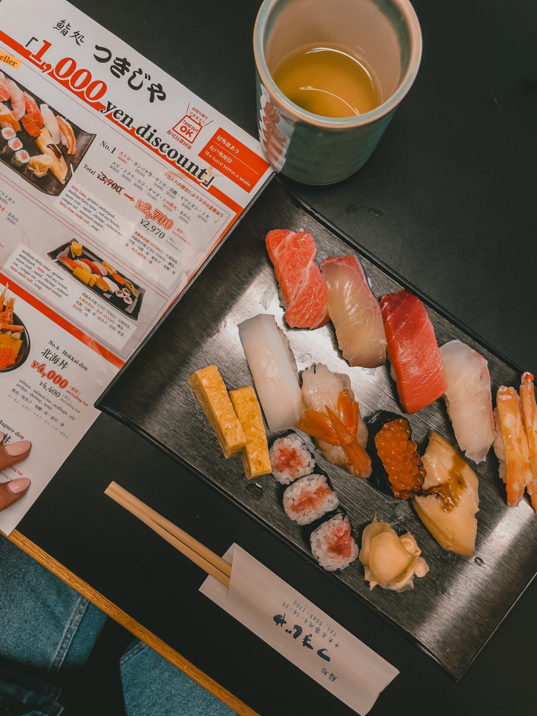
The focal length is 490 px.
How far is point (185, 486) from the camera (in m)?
0.314
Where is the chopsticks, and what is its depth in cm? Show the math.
Pixel: (173, 535)
Edge pixels: (109, 486), (229, 576)
Apparent size = √((229 − 109)² + (576 − 486)²) = 150 px
True size ≈ 9.3 cm
Distance = focal length × true size / apparent size = 490 × 9.3 / 150 = 30.4 cm
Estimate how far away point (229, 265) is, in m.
0.307
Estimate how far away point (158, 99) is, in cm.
31.2
